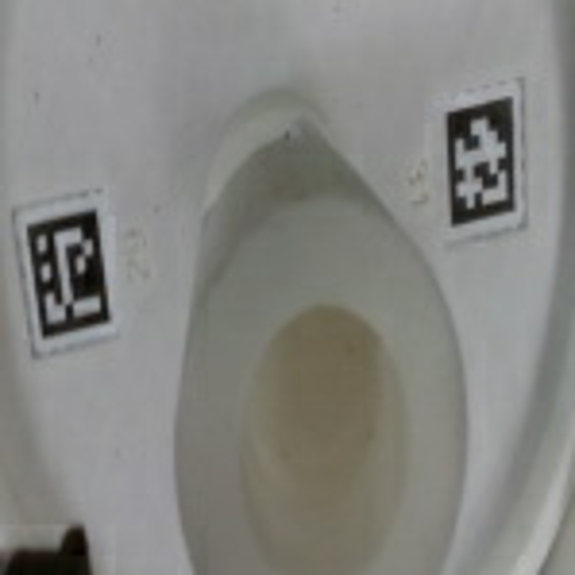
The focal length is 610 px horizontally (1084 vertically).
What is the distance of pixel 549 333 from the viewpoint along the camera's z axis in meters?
0.192

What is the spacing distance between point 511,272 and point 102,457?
0.430 ft

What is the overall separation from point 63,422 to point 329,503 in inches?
4.56

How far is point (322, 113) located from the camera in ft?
0.587

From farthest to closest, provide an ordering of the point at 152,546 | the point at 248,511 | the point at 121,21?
the point at 152,546, the point at 121,21, the point at 248,511

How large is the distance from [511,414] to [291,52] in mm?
96

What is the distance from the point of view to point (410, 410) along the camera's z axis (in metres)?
0.089

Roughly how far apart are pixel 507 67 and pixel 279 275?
12.2 cm

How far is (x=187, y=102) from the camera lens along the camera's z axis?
6.95 inches

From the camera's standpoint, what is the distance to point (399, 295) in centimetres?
8.6

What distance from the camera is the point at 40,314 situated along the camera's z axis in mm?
183

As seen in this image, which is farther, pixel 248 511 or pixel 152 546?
pixel 152 546

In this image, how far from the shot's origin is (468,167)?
0.184m

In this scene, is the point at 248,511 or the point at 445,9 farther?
the point at 445,9

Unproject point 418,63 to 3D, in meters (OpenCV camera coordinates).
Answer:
(0.039, -0.037, 0.178)

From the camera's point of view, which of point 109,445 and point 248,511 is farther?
point 109,445

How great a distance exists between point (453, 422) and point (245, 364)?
3.1 centimetres

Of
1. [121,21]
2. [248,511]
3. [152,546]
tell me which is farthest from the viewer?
[152,546]

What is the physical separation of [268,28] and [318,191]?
0.315ft

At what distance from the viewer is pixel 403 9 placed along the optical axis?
0.176 metres

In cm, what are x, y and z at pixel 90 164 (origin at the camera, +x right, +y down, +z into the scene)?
(-5.7, -2.0, 17.7)

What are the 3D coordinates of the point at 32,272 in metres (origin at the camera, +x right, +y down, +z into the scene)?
(-0.074, -0.003, 0.181)

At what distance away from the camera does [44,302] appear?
7.19 inches
